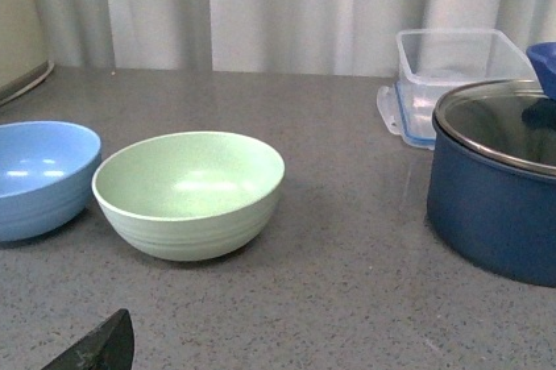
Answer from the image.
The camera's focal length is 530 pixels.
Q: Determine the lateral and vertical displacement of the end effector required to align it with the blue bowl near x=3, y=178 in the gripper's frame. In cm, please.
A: The gripper should go 25.8 cm left and 13.1 cm down.
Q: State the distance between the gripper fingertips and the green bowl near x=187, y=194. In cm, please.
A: 34.7 cm in a straight line.
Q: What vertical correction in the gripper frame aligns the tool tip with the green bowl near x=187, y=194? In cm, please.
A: The gripper should go 13.8 cm down.
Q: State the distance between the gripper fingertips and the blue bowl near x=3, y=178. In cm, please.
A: 43.0 cm in a straight line.
